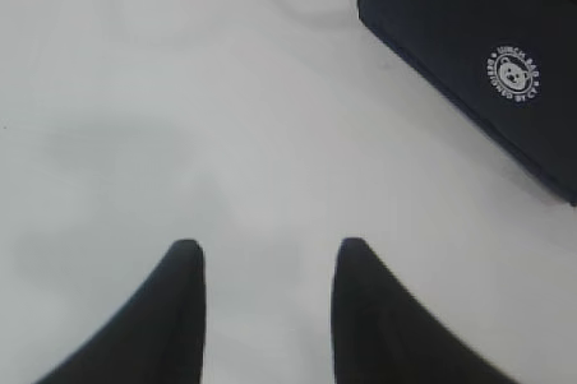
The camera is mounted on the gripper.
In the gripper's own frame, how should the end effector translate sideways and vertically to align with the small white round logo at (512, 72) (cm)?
right 14.1cm, down 2.8cm
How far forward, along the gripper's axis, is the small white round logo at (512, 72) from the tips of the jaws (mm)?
245mm
